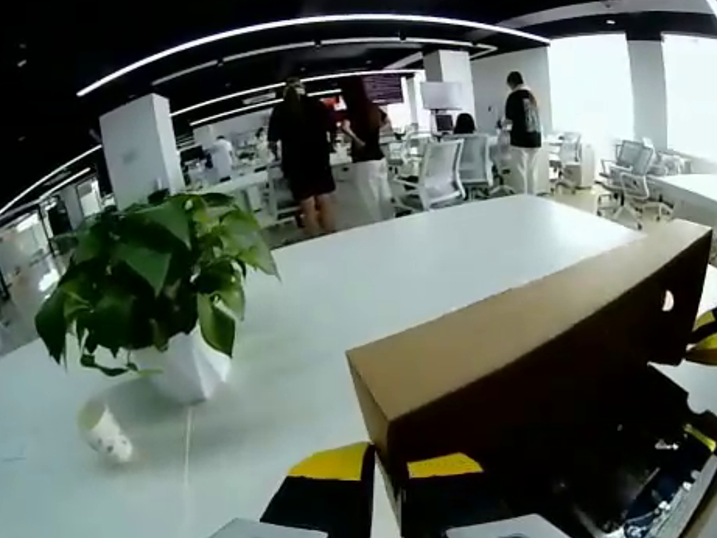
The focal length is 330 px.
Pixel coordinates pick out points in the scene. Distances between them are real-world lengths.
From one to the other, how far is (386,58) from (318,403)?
7496mm

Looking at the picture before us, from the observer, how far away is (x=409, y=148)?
15.476 ft

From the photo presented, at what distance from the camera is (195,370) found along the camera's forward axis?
41.2 cm

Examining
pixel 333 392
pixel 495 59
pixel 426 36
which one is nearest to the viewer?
pixel 333 392

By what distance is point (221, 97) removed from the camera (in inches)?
222.63

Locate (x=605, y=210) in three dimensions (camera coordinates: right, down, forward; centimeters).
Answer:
(289.0, -76.8, 304.5)

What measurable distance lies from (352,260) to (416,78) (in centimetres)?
717.5

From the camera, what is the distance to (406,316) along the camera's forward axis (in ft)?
1.83

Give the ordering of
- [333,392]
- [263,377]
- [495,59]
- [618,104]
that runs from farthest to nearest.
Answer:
[495,59]
[618,104]
[263,377]
[333,392]

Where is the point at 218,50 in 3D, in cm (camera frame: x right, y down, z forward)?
(-219.6, -336.7, 387.8)

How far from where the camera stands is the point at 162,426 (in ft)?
1.28

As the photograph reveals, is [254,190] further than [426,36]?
No

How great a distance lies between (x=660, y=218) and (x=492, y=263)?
3952mm

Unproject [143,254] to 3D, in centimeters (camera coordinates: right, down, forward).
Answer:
(-21.5, -1.9, 27.8)

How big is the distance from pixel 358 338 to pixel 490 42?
23.241 feet

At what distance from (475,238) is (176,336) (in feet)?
2.37

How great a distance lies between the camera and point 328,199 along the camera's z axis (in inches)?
114.44

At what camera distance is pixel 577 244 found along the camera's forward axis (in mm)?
700

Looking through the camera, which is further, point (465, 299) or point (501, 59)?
point (501, 59)

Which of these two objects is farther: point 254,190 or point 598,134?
point 598,134

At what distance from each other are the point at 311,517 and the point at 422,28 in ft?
21.09

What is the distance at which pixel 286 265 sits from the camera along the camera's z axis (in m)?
0.86

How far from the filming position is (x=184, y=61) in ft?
12.31
